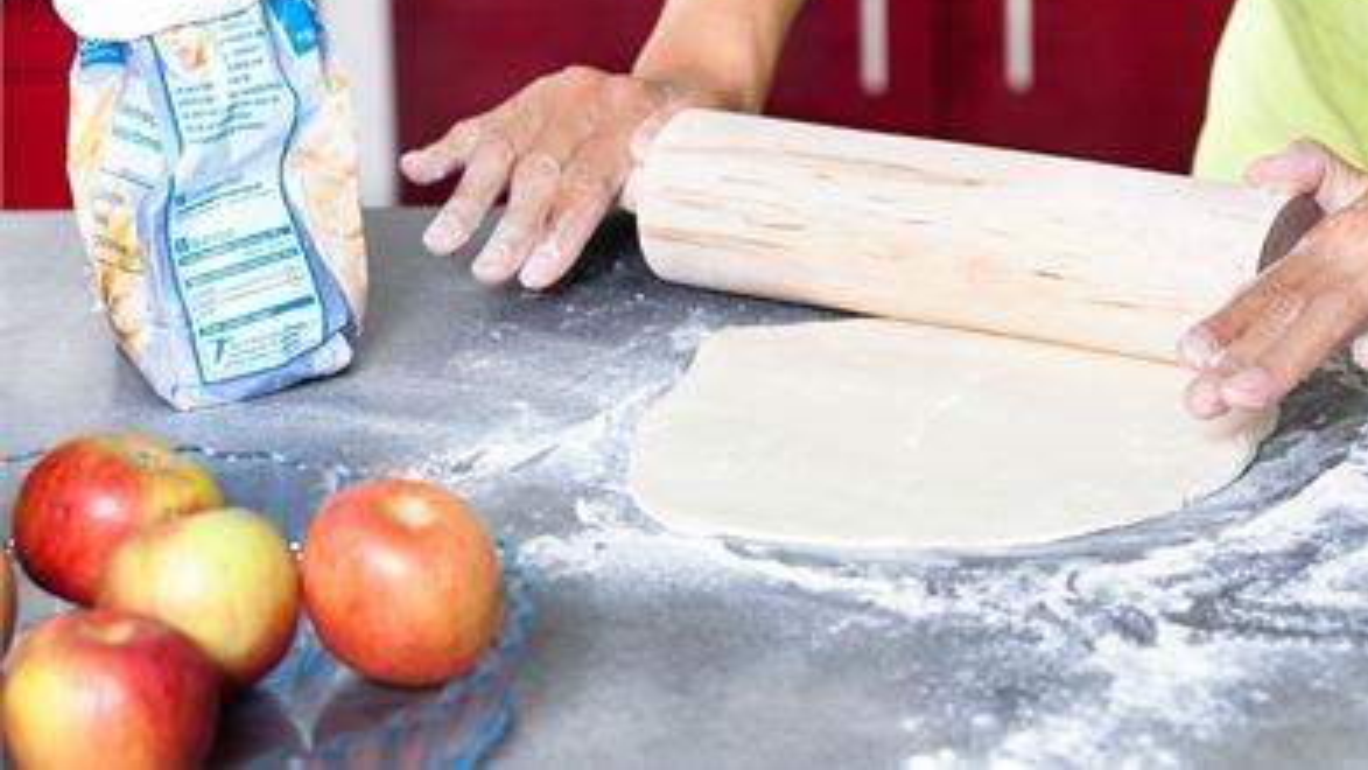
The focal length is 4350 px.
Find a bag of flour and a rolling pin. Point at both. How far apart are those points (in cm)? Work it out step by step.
Bag of flour: pixel (208, 127), depth ≈ 158.4 cm
Rolling pin: pixel (953, 229), depth ≈ 170.5 cm
Difference across the image ≈ 27.8 cm
Depth difference = 170.5 - 158.4 = 12.1 cm
Distance = sqrt(difference across the image^2 + depth difference^2) = sqrt(27.8^2 + 12.1^2) = 30.3 cm
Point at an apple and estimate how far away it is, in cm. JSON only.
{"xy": [404, 582], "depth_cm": 130.7}
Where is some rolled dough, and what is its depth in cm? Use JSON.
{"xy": [925, 439], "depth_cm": 159.5}
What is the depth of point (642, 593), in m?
1.441
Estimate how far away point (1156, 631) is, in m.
1.406
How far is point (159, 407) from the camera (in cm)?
164.0
